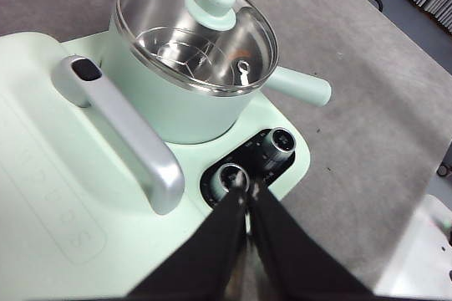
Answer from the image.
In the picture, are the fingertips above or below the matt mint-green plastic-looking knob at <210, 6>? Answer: In the picture, the fingertips are below the matt mint-green plastic-looking knob at <210, 6>.
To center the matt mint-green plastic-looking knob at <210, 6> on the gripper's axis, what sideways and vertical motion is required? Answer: To center the matt mint-green plastic-looking knob at <210, 6> on the tool axis, the gripper moves 3.4 centimeters left and 3.3 centimeters up.
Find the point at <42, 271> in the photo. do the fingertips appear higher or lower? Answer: The fingertips are higher in the photo.
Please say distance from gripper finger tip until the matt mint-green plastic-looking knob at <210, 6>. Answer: Measured from the fingertips, the matt mint-green plastic-looking knob at <210, 6> is 23.2 centimeters away.
